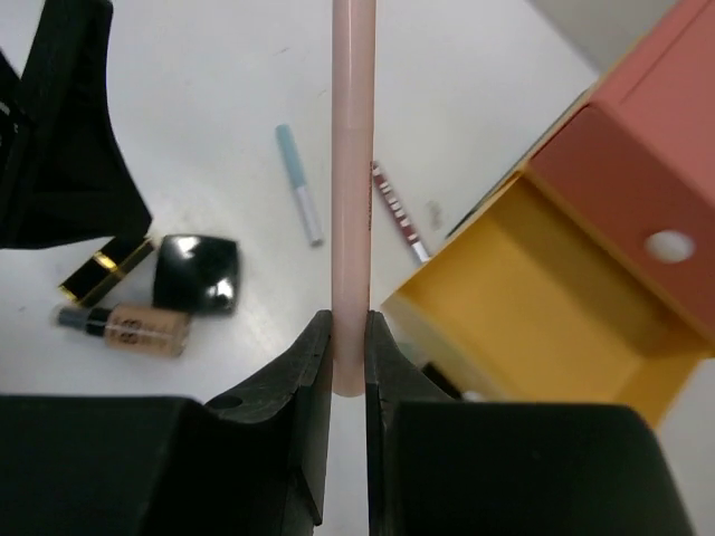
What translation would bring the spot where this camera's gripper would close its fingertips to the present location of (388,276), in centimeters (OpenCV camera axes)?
(2.5, -0.8, 26.3)

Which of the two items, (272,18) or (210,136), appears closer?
(210,136)

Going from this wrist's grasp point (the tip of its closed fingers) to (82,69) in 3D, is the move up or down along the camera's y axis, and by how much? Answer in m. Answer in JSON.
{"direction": "up", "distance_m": 0.089}

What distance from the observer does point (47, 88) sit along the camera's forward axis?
0.147m

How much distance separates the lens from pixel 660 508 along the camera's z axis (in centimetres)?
2.9

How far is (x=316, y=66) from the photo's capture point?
1.528 feet

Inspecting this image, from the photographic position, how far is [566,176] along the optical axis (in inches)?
10.78

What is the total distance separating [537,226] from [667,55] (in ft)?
0.488

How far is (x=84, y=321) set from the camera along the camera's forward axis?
12.90 inches

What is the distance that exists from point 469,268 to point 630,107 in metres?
0.156

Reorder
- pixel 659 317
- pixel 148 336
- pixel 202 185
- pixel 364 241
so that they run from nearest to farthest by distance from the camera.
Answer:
pixel 364 241, pixel 148 336, pixel 659 317, pixel 202 185

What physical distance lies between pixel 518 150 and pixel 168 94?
14.52 inches

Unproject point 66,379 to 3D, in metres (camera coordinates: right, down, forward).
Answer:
(-0.233, 0.089, 0.336)

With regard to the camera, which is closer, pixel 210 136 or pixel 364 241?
pixel 364 241

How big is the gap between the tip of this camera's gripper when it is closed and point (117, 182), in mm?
135

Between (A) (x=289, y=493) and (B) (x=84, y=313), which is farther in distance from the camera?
(B) (x=84, y=313)

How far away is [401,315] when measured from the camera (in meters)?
0.302

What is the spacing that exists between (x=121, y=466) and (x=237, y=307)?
0.359 m

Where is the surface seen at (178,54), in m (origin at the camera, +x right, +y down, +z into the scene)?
(-0.191, -0.213, 0.438)

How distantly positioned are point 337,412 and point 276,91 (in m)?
0.320

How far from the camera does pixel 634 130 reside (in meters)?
0.227

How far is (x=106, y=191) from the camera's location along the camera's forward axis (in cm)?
20.0

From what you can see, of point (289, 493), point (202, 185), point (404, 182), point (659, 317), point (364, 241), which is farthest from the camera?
point (404, 182)

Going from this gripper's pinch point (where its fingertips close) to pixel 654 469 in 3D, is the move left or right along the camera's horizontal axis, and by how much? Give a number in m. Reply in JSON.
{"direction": "right", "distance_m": 0.026}

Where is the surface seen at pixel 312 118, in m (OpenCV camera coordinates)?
(-0.056, -0.149, 0.446)

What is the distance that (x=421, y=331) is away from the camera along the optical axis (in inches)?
11.58

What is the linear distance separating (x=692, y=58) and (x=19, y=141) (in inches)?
13.20
